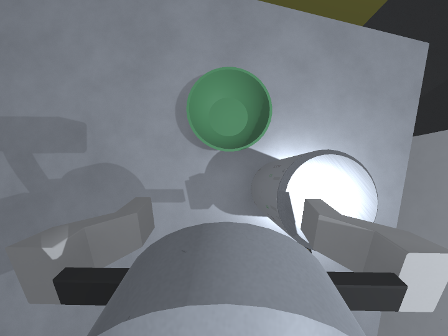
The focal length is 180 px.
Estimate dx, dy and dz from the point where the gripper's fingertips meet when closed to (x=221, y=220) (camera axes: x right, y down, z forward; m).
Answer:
(-0.006, 0.040, 0.122)

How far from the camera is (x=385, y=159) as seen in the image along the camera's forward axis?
241 millimetres

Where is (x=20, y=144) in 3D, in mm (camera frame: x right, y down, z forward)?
(-257, -30, 227)

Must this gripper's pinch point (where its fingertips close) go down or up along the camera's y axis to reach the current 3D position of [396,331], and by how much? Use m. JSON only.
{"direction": "down", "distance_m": 0.426}

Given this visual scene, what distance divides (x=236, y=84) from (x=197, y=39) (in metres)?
0.09

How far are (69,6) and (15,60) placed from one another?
0.325ft

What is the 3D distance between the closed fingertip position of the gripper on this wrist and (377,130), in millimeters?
257

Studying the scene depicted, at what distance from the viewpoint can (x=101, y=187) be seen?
22.8cm

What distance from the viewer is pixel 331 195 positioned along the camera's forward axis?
12.5cm

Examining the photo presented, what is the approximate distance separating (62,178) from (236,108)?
23.8 cm

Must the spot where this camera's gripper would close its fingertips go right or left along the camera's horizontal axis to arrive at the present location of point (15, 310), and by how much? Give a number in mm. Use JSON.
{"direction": "left", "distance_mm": 257}

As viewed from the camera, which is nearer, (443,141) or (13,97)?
(13,97)

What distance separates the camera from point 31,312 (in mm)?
219

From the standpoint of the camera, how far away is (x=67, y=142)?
0.23 meters

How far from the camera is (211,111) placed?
9.13 inches

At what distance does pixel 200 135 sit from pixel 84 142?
0.15 meters

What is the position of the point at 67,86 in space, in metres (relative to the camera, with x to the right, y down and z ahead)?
(-0.203, -0.106, 0.231)

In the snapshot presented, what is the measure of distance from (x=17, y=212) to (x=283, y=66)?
0.39 m

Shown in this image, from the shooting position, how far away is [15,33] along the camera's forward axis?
0.762 feet

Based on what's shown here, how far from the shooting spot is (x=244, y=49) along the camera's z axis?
0.790 feet

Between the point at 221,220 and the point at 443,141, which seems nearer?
the point at 221,220

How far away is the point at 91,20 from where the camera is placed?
236 millimetres

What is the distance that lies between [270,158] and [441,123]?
1272mm

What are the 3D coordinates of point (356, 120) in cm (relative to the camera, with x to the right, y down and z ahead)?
(17.9, -6.3, 24.2)
